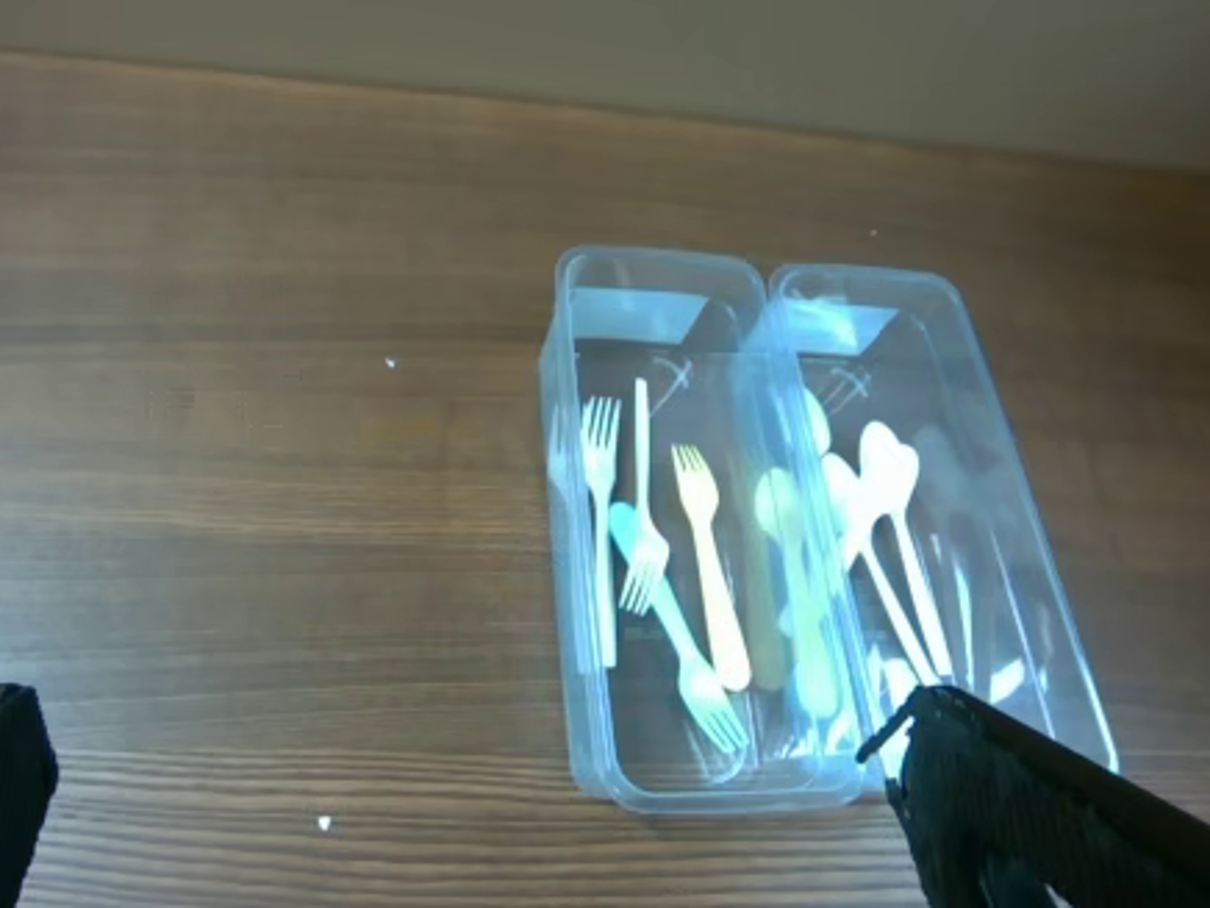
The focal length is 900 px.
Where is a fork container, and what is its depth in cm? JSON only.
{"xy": [853, 334], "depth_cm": 63.0}
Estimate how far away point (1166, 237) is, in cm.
77.7
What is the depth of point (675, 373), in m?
0.626
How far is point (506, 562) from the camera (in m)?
0.549
